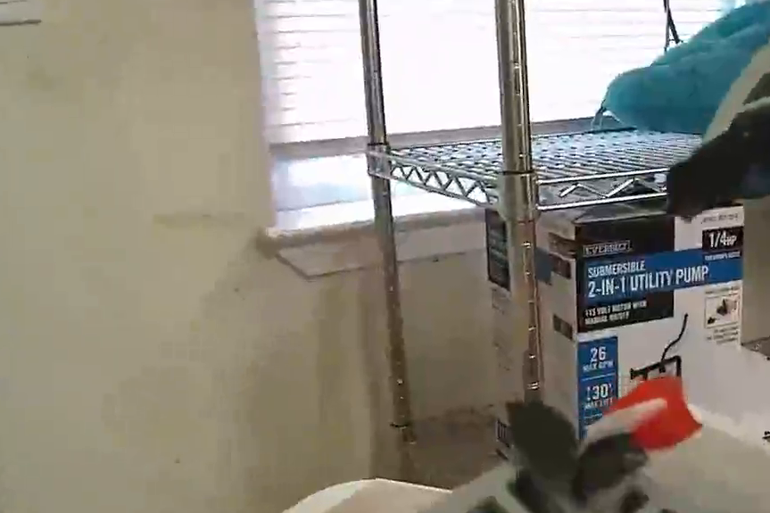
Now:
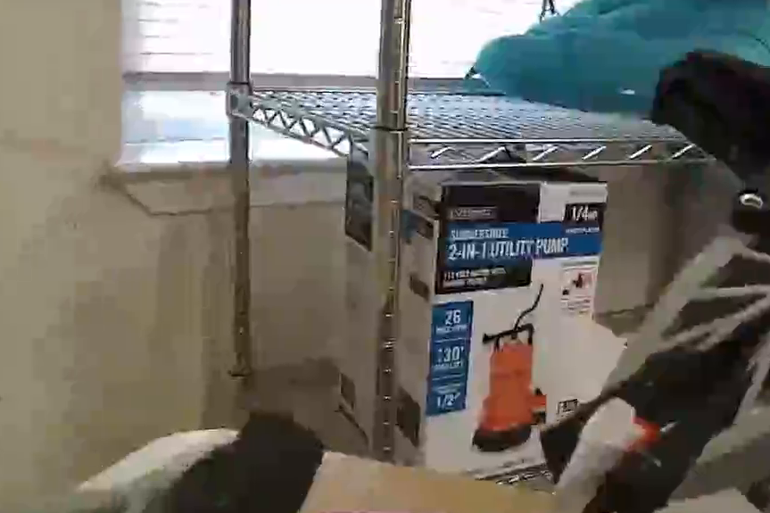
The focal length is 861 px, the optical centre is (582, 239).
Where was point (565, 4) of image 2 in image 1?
[688, 33]
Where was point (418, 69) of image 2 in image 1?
[548, 112]
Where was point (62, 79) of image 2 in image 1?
[211, 156]
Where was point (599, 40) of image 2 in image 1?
[724, 63]
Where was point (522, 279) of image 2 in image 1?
[664, 311]
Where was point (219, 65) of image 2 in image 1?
[358, 129]
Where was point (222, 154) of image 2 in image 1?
[368, 214]
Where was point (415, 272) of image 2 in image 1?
[556, 312]
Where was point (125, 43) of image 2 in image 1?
[268, 117]
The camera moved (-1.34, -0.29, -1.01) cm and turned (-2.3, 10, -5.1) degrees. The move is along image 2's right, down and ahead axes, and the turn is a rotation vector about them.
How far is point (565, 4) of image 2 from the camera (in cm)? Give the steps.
Match in image 1: (688, 33)
Lens distortion: small
Without the rotation = (688, 33) rotated by (2.3, -10, 5.1) degrees = (557, 1)
Parallax in x = 557 - 565 = -8 px, too small to triangulate
Depth ~ 151.6 cm
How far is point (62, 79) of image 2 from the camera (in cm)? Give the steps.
Match in image 1: (211, 156)
Lens distortion: too large to triangulate
Depth ~ 100.4 cm
